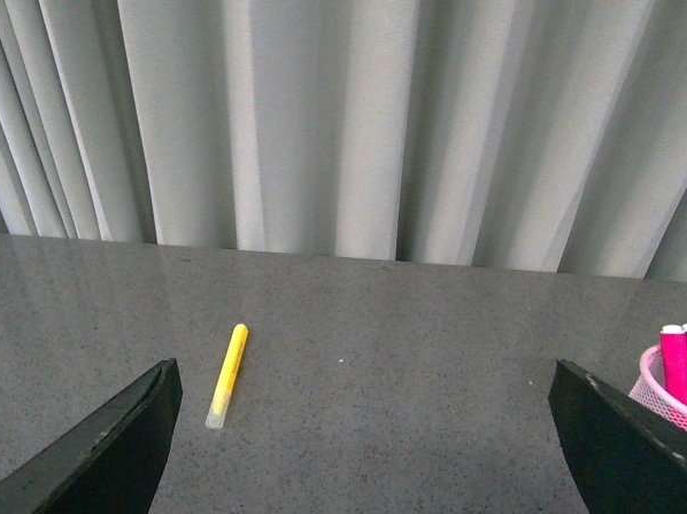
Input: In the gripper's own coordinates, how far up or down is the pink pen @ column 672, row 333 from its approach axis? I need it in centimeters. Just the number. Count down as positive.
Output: 14.3
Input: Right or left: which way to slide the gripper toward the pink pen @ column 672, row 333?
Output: right
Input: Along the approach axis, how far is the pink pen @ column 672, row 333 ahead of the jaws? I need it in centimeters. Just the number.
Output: 21.0
